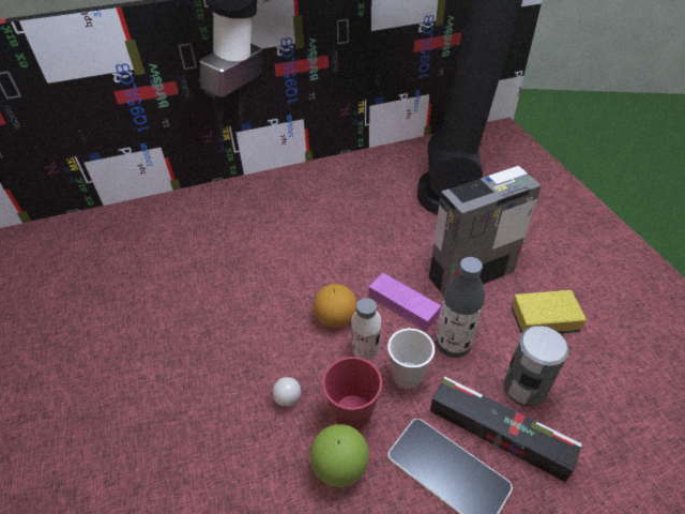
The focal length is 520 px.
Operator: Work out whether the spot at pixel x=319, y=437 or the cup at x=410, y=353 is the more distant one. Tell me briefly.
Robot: I think the cup at x=410, y=353.
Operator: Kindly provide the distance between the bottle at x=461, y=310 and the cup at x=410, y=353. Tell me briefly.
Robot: That's roughly 0.121 m.
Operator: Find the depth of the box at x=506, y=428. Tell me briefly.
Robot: The depth is 0.717 m.
